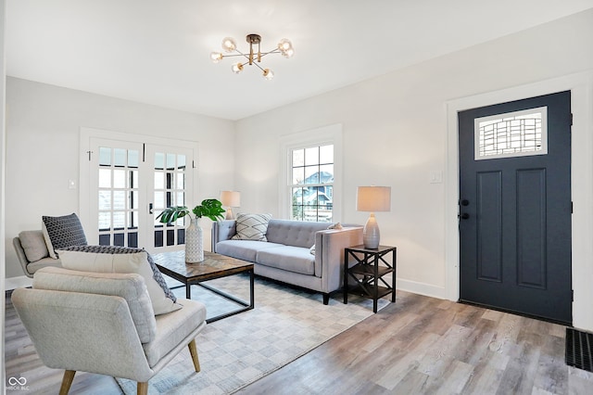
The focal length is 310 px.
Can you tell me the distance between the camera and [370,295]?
305 centimetres

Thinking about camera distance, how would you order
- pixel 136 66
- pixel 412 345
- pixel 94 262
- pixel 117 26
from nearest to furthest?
pixel 94 262 < pixel 412 345 < pixel 117 26 < pixel 136 66

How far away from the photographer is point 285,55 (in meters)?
2.76

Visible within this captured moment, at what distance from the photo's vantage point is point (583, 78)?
8.13 ft

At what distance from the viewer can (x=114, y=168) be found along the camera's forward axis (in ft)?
14.9

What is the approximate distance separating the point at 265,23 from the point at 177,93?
2280mm

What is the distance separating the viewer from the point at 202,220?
5.51m

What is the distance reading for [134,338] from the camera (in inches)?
51.4

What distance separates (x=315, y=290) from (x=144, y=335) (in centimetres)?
203

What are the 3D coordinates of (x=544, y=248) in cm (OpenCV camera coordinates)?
(216, 44, 266)

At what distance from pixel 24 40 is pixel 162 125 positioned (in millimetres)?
2196

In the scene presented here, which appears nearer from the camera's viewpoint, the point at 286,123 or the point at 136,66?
the point at 136,66

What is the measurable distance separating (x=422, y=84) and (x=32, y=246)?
180 inches

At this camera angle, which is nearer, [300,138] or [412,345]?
[412,345]

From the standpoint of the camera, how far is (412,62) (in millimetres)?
3402

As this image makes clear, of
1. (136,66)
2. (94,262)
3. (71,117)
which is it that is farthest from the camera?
(71,117)

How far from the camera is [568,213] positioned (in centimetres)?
254

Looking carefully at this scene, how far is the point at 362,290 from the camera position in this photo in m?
3.19

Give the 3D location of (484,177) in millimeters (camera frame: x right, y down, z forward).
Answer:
(1841, -196, 2994)

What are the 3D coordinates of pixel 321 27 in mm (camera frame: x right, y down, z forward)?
(224, -1493, 2680)

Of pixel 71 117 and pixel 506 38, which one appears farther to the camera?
pixel 71 117

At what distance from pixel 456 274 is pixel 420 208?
0.77 m

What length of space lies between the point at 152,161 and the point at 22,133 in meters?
1.57
